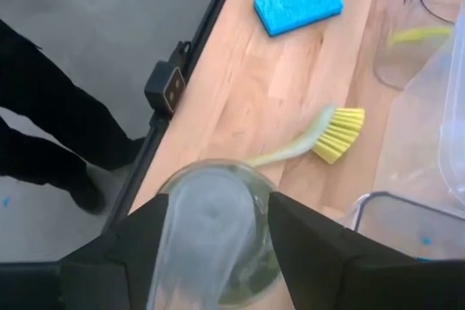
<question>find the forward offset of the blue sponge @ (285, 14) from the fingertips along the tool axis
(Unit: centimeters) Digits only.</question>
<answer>32.6</answer>
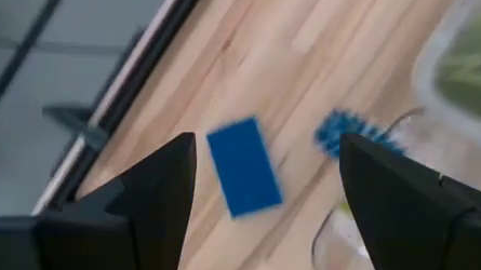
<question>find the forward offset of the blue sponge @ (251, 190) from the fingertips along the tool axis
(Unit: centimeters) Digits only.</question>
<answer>24.1</answer>
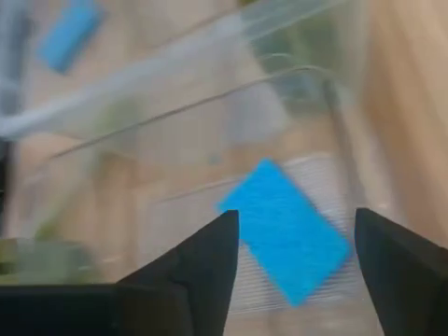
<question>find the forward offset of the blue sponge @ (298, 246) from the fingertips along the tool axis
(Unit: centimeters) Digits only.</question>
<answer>9.6</answer>
